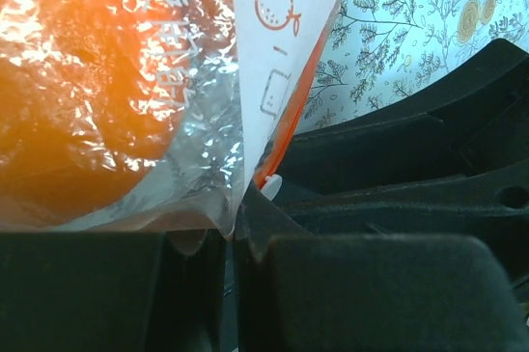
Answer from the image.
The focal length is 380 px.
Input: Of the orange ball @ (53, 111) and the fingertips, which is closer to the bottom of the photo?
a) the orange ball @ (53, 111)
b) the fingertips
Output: b
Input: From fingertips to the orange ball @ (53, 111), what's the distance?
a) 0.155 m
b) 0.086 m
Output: b
